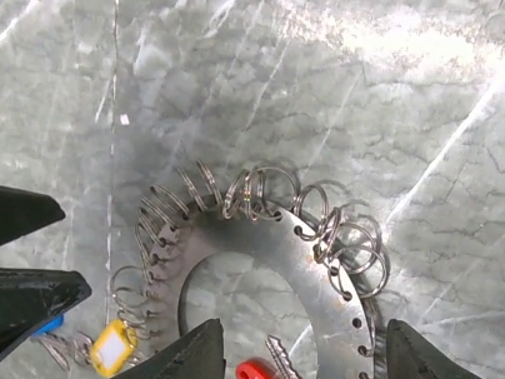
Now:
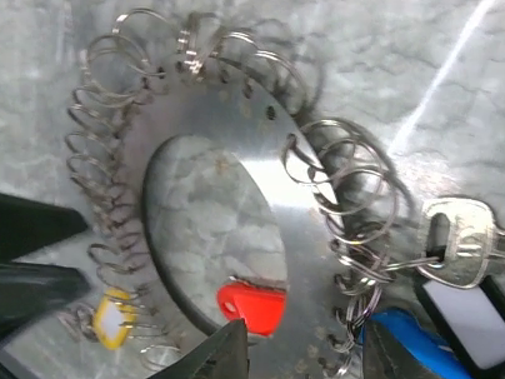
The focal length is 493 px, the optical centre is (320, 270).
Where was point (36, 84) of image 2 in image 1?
[67, 136]
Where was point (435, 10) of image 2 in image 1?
[429, 124]
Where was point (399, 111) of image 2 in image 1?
[398, 190]
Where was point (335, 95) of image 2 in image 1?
[349, 174]
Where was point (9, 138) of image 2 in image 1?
[26, 179]
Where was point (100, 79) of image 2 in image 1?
[136, 139]
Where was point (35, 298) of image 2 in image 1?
moved
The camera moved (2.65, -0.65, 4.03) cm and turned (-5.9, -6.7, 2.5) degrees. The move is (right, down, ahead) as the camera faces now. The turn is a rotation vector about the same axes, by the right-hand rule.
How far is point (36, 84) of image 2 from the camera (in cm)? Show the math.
In image 1: (67, 136)
Lens distortion: small
Corrected for the turn = (67, 136) rotated by (5.9, 6.7, -2.5) degrees = (123, 98)
Disparity in x = 123 - 36 = 87 px
Pixels from centre = 123 - 320 = -197 px
Depth = (focal length · move right - pixels from centre · move ahead) / disparity = (493 · 2.65 - (-197) · 4.03) / 87 = (1306.45 - (-793.91)) / 87 = 2100.36 / 87 = 24.1 cm
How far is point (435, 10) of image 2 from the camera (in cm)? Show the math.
In image 1: (429, 124)
Lens distortion: small
Corrected for the turn = (429, 124) rotated by (5.9, 6.7, -2.5) degrees = (489, 54)
Disparity in x = 489 - 435 = 54 px
Pixels from centre = 489 - 320 = 169 px
Depth = (focal length · move right - pixels from centre · move ahead) / disparity = (493 · 2.65 - 169 · 4.03) / 54 = (1306.45 - 681.07) / 54 = 625.38 / 54 = 11.6 cm
